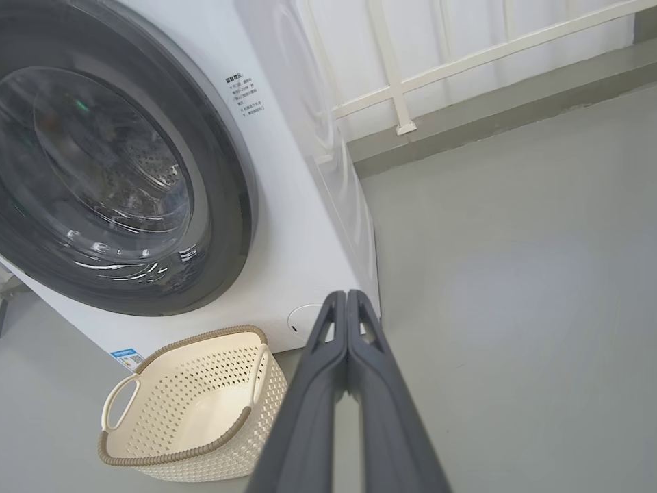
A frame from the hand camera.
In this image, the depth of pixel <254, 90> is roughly 15 inches.
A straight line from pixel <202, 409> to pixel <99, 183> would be 18 inches long.
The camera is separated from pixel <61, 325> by 47 inches.
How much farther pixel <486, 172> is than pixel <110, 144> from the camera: 19 inches.
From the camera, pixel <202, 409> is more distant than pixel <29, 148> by 7 inches.
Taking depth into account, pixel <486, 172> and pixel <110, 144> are 36 inches apart.
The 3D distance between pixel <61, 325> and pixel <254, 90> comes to 50 inches.
